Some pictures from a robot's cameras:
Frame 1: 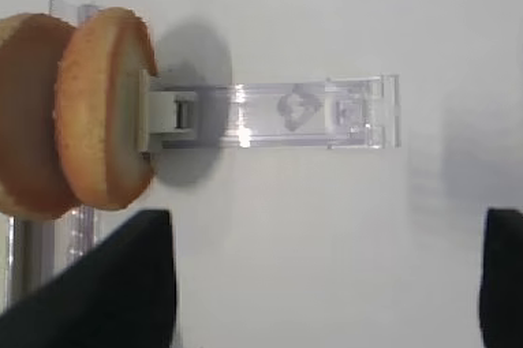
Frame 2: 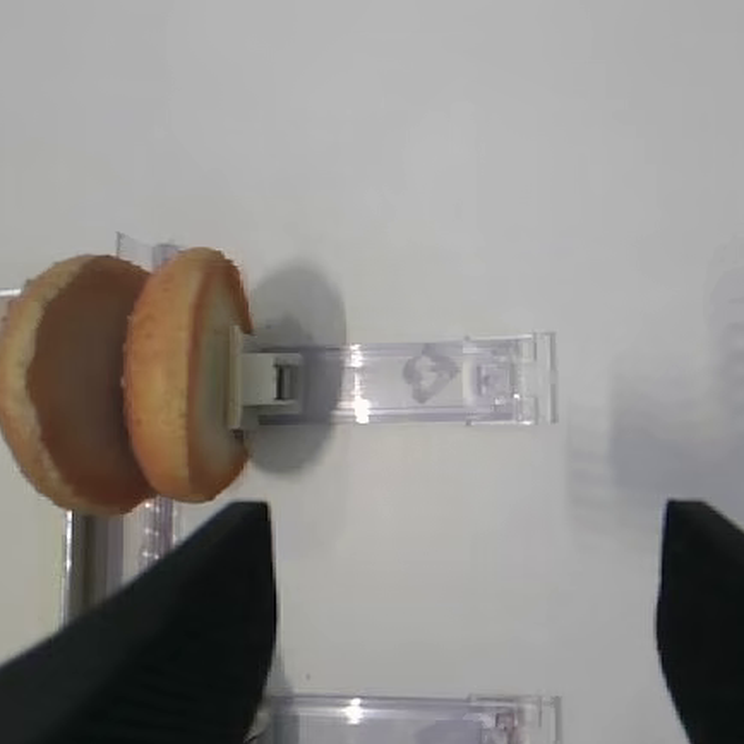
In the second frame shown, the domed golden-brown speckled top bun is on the left.
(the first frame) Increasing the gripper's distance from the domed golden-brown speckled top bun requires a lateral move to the right.
